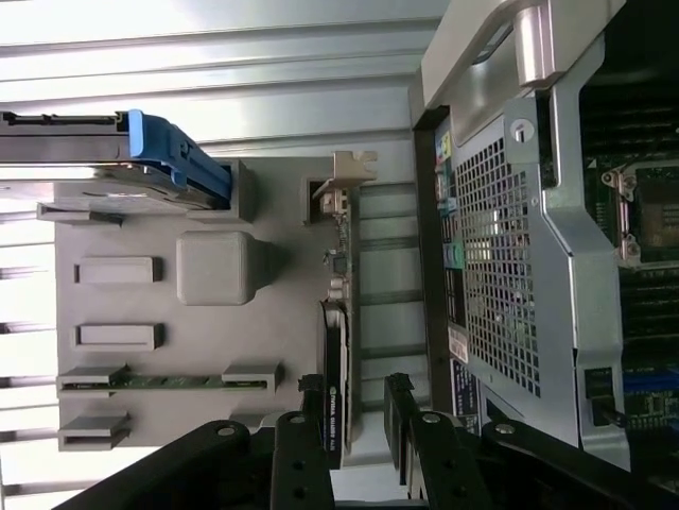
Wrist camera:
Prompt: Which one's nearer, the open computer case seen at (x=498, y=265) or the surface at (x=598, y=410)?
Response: the surface at (x=598, y=410)

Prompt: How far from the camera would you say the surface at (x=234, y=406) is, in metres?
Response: ~0.302 metres

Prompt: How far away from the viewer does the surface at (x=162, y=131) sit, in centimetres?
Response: ~15.0 centimetres

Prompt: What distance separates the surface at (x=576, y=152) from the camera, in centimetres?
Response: ~15.4 centimetres

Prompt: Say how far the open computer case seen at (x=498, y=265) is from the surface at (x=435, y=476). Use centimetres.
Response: ~13.8 centimetres

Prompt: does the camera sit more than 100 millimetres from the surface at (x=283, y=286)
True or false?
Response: true

